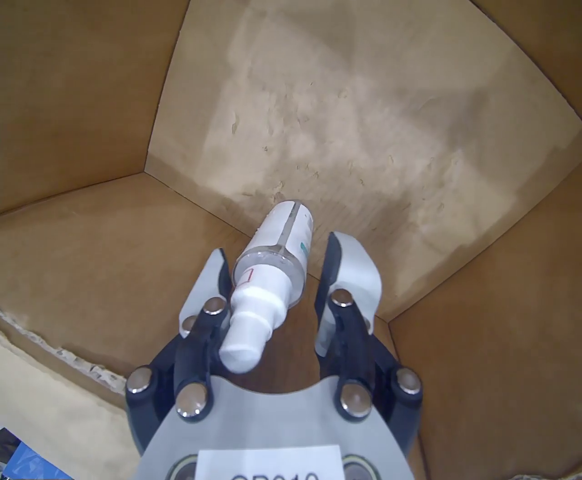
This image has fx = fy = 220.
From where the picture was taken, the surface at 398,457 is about 5 centimeters away.
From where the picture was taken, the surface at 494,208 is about 16 centimeters away.
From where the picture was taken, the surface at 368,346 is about 7 centimeters away.
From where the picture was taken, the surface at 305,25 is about 13 centimeters away.
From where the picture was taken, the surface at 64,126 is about 12 centimeters away.
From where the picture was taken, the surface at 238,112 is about 16 centimeters away.
